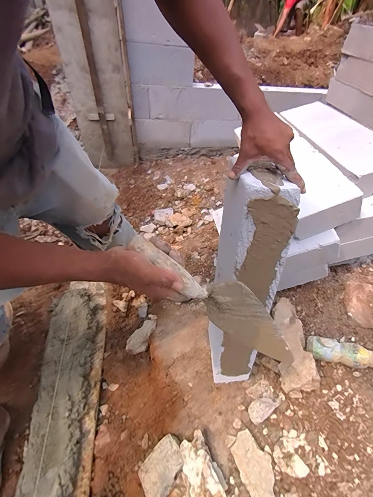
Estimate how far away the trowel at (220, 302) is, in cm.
39.6
